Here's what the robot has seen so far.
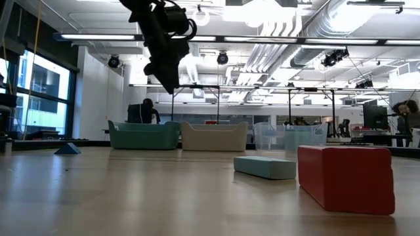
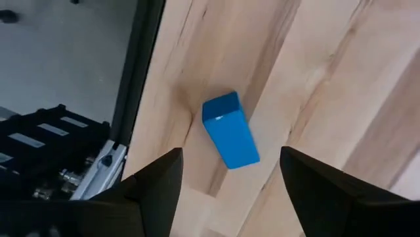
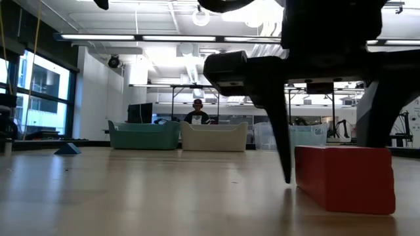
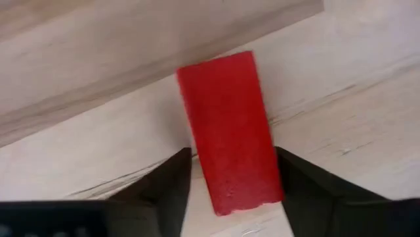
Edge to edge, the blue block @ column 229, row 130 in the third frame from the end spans 1.2 inches.
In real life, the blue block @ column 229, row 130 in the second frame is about 2.5 inches long.
